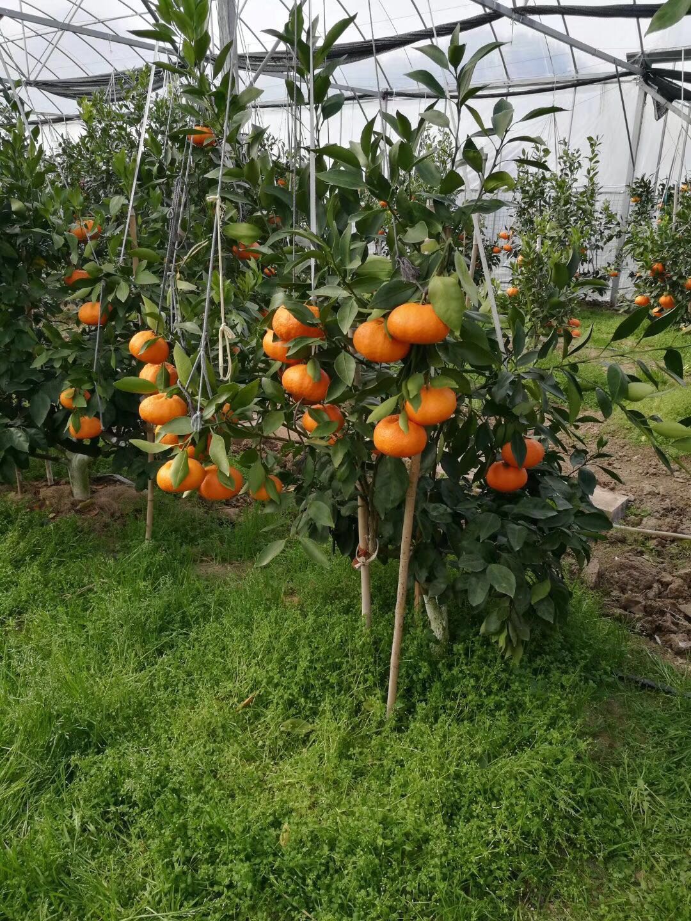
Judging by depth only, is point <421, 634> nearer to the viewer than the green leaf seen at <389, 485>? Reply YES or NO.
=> NO.
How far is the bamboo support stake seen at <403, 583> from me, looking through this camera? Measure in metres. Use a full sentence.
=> By my estimate, the bamboo support stake seen at <403, 583> is 1.50 meters from the camera.
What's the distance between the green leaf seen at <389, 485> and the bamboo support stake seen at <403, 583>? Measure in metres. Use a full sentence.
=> The segment joining the green leaf seen at <389, 485> and the bamboo support stake seen at <403, 583> has a length of 0.21 meters.
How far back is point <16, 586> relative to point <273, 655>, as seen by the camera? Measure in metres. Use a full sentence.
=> The front-to-back separation from point <273, 655> back to point <16, 586> is 0.29 meters.
